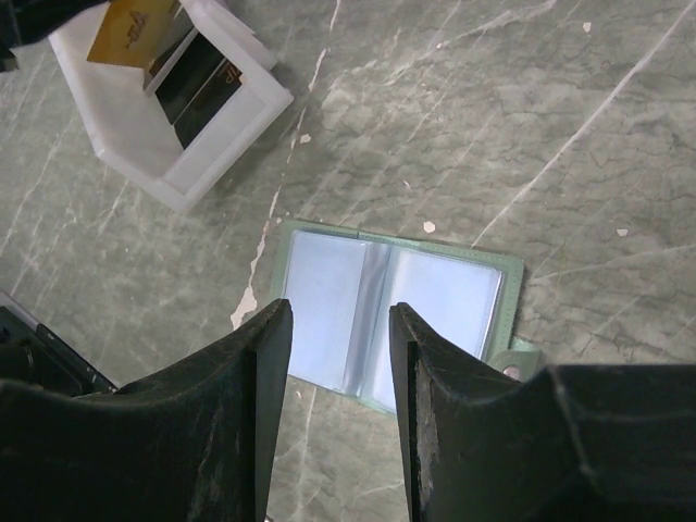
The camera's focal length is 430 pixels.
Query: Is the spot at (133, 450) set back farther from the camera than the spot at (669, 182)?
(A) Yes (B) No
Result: B
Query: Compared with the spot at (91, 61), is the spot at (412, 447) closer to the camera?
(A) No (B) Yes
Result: B
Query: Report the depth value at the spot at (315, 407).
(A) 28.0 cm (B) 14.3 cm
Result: A
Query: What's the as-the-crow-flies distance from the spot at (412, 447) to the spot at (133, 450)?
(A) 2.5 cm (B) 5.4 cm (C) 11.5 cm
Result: B
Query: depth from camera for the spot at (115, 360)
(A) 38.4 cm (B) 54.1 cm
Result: A
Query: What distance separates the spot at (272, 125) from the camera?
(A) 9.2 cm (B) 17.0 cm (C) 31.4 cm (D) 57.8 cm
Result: C
